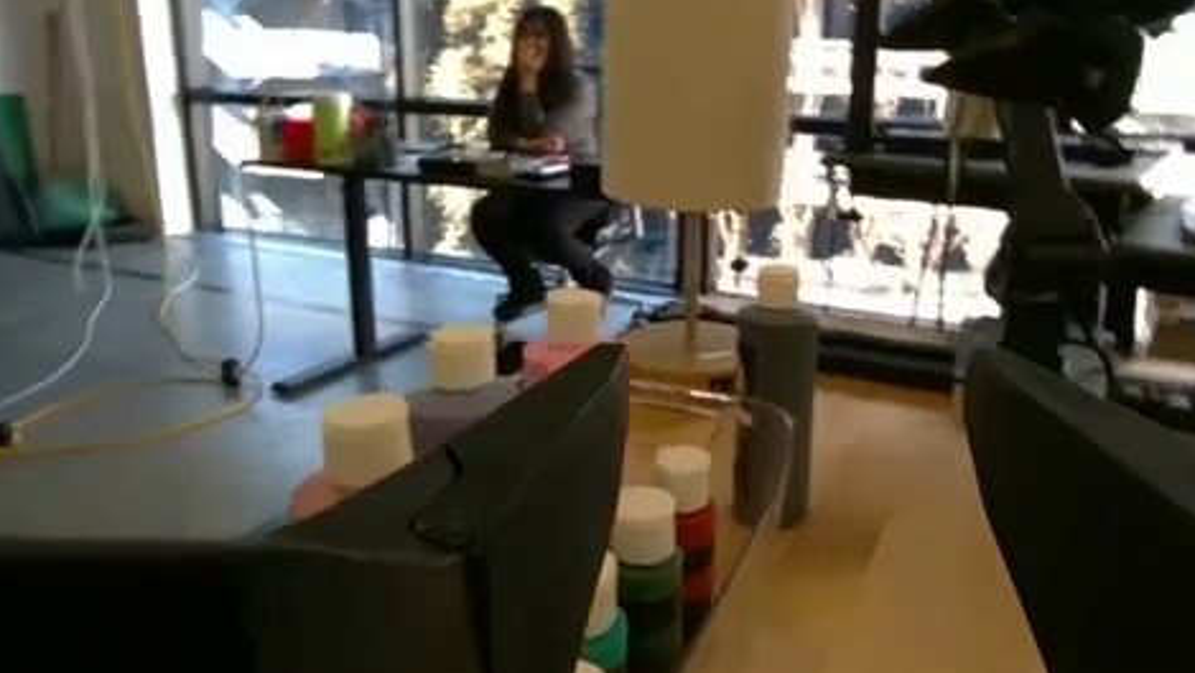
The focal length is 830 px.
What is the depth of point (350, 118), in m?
2.395
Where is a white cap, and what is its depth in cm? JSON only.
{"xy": [368, 421], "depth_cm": 27.2}
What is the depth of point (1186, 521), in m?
0.063
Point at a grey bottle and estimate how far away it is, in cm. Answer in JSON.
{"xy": [775, 322], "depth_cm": 48.6}
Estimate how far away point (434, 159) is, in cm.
241.0
